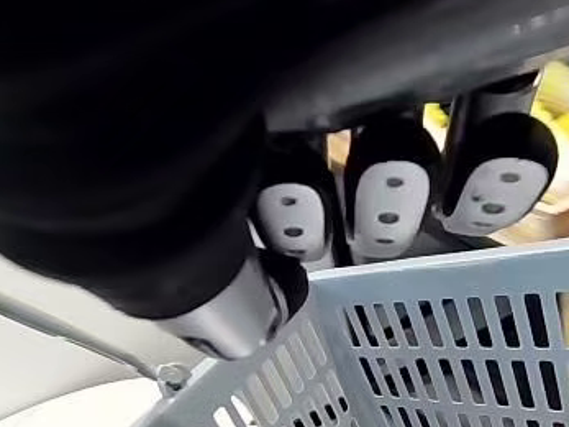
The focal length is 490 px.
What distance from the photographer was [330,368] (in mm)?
321

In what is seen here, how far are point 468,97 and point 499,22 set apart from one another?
0.141 feet

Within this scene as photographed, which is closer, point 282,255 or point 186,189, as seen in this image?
point 186,189

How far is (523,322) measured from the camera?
24.8 cm

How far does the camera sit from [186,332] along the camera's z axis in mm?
90

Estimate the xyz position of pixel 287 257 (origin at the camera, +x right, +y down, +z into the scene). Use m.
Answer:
(0.001, 0.010, 0.108)

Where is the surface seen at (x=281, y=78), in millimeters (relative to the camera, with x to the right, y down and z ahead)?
(0, -17, 67)

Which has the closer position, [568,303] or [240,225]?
[240,225]

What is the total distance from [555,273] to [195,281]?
0.21 metres

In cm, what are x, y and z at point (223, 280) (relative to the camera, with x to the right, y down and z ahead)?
(-1.0, 1.1, 8.1)

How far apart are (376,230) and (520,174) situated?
0.03 meters

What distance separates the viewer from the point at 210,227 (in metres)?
0.07

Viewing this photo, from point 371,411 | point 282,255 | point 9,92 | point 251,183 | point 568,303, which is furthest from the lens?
point 371,411

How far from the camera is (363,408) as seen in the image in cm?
32.6

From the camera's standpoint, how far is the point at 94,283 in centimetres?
7.0

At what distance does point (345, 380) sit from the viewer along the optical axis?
323 millimetres

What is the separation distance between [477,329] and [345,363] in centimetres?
12.6

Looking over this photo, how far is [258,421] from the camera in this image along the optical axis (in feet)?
0.89

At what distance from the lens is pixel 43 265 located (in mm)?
68

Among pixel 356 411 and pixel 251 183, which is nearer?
pixel 251 183

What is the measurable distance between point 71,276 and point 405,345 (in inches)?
10.18

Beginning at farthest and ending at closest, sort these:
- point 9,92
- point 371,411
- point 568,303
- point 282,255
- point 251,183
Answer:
point 371,411 > point 568,303 > point 282,255 > point 251,183 > point 9,92
